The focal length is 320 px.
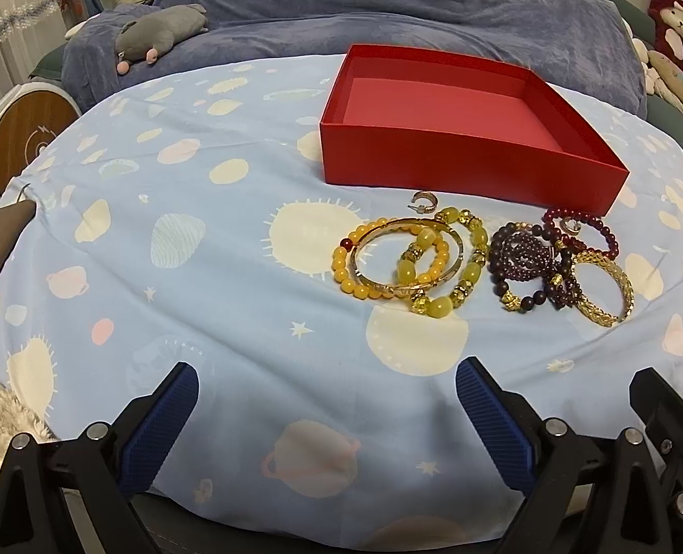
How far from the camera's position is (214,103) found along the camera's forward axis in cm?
33.6

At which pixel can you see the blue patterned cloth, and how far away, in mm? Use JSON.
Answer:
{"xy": [219, 263], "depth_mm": 182}

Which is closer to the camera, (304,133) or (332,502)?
(332,502)

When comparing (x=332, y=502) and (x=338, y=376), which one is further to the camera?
(x=338, y=376)

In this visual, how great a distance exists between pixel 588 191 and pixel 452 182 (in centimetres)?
11.5

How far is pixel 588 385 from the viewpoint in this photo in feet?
0.42

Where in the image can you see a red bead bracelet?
(600, 232)

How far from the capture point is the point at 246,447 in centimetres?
12.1

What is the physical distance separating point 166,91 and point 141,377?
0.48 meters

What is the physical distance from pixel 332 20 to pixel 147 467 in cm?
120.9

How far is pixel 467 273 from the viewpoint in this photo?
0.17 meters

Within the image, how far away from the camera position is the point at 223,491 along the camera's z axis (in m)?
0.11

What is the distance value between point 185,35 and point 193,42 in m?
0.14

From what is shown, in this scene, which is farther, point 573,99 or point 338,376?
point 573,99

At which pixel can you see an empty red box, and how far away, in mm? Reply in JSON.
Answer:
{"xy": [459, 159], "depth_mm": 190}

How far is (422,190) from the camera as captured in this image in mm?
217

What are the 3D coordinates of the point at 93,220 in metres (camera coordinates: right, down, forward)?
(-0.213, -0.048, 0.212)

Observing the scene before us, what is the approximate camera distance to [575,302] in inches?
6.14

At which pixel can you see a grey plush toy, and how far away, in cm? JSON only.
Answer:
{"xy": [162, 29], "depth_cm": 73.7}

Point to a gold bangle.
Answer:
(406, 263)

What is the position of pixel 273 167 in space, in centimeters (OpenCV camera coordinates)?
(-5.3, -8.7, 23.9)

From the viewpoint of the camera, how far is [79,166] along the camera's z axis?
27.9 cm

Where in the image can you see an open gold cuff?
(606, 289)
